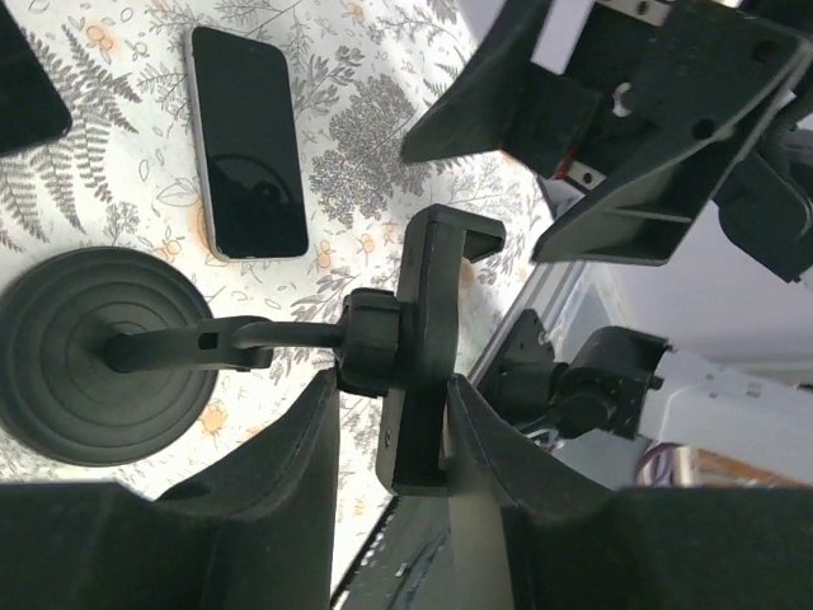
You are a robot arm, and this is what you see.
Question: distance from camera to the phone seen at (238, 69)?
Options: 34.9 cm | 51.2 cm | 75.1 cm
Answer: 34.9 cm

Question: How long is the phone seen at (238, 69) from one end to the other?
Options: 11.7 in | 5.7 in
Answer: 5.7 in

